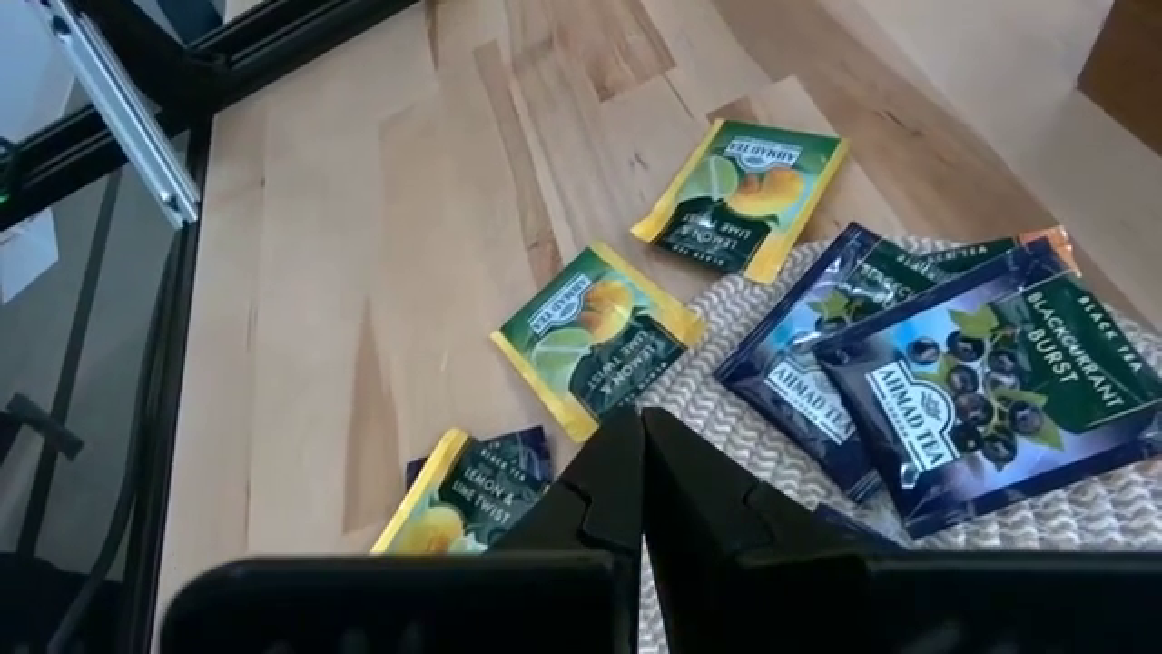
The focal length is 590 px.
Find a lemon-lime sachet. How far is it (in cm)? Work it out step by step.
Location: (590, 342)
Edges: (536, 391), (652, 284)
Size in the image = √((652 - 536)² + (391 - 284)²) = 158 px
Physical size ≈ 6.5 cm
Depth = focal length · physical size / size in the image = 590 · 6.5 / 158 = 24.3 cm
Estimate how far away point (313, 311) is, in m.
0.31
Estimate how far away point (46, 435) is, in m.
1.65
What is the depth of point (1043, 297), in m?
0.17
